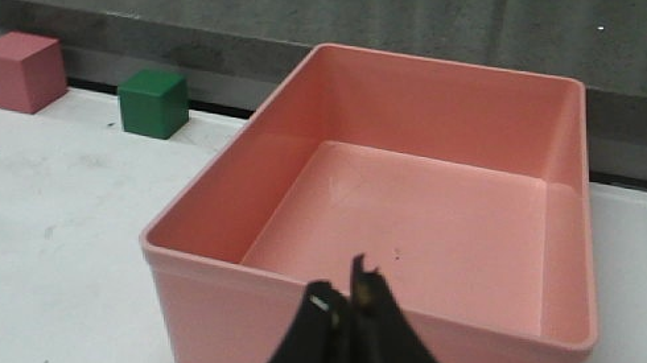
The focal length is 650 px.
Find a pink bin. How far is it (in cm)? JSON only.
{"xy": [442, 169], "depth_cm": 60.9}
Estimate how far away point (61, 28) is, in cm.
69.9
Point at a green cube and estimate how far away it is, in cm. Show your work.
Pixel: (152, 97)
Edges: (119, 104), (188, 104)
Span in pixels = 188 - 119 = 69 px
Actual span: about 6.6 cm
Distance = focal length * actual span / span in pixels = 650 * 6.6 / 69 = 62.2 cm
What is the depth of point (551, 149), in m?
0.581
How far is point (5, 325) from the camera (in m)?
0.433
